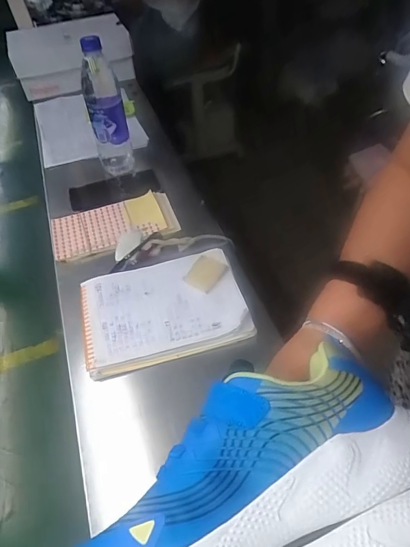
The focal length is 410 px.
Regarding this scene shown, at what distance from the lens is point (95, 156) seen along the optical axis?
2.625 feet

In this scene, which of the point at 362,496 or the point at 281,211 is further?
the point at 281,211

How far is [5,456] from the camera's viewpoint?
458mm

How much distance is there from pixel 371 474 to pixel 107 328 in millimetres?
371

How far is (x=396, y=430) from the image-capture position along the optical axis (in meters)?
0.259

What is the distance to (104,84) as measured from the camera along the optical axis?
0.706 metres

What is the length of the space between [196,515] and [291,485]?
0.195 ft

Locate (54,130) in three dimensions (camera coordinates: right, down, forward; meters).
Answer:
(-0.374, -0.356, 1.011)

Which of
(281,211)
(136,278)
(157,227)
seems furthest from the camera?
(281,211)

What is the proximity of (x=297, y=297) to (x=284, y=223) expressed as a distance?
0.323 m

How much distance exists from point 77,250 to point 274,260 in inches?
38.72

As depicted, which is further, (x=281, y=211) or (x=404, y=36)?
(x=281, y=211)

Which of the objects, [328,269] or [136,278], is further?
[328,269]

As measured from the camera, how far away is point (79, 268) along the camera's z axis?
61.3cm

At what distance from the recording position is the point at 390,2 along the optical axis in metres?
1.182

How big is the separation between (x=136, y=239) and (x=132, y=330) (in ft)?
0.551

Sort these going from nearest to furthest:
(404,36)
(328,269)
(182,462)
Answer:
(182,462)
(404,36)
(328,269)

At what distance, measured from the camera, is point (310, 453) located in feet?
0.829

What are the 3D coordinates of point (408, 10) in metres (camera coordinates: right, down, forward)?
(0.605, -0.781, 1.205)

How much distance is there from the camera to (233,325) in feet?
1.672

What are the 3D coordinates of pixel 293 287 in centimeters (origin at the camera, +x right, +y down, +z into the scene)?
(32.9, 5.2, 151.3)

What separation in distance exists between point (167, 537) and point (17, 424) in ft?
1.066

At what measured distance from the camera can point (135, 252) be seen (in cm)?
61.8
